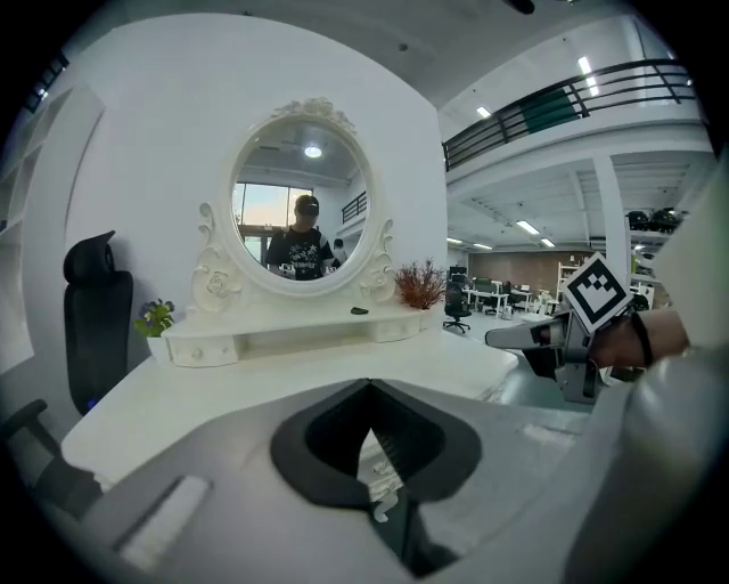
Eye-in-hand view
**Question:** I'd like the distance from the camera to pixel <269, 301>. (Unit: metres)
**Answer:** Approx. 0.460 m.

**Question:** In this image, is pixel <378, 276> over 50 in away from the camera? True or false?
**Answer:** False.

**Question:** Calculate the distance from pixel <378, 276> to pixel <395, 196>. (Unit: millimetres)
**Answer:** Approx. 338 mm.

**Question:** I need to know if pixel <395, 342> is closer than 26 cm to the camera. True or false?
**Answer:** False.

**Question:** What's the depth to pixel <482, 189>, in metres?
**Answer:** Approx. 2.118 m.

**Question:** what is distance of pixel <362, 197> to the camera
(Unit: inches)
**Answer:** Approx. 23.2 in.

